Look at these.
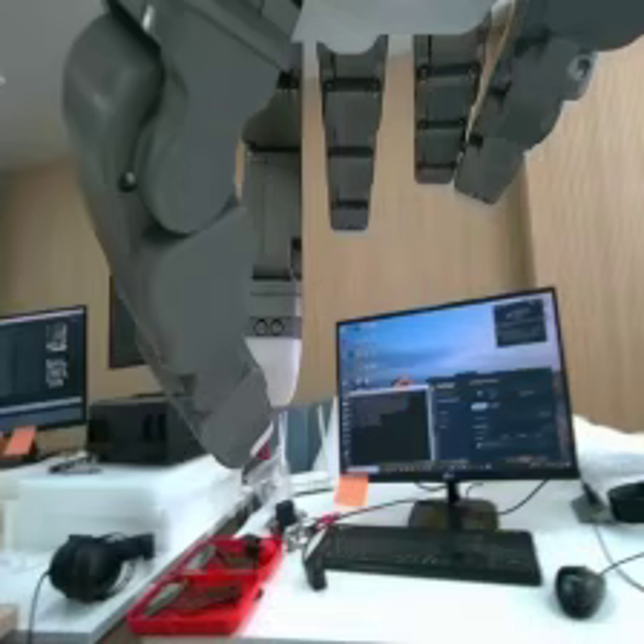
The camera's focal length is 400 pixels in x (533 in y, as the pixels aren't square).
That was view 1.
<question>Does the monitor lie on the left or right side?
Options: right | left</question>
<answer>right</answer>
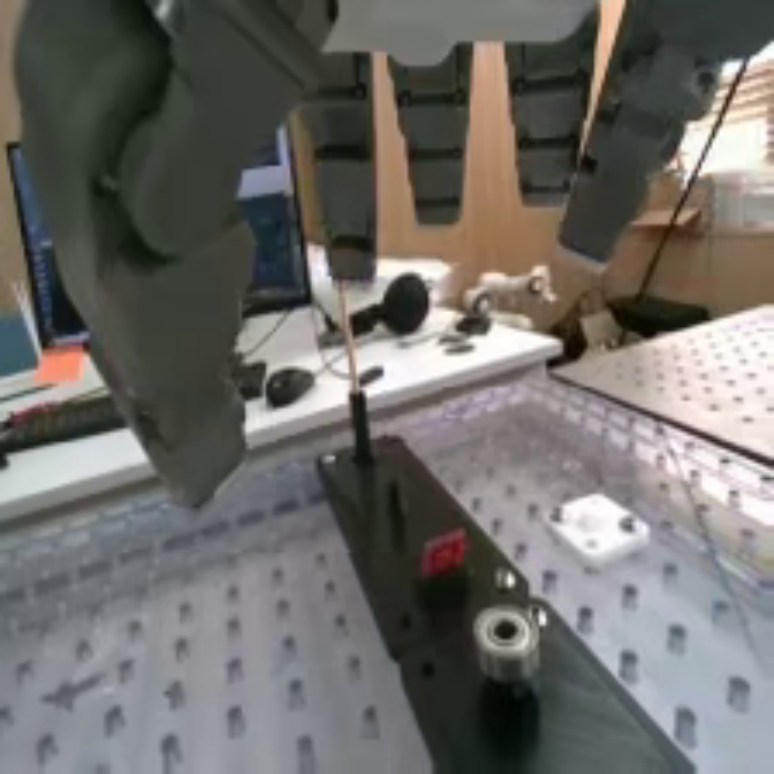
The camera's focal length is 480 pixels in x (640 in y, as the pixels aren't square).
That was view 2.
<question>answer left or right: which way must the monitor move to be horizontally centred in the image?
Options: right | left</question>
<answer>right</answer>
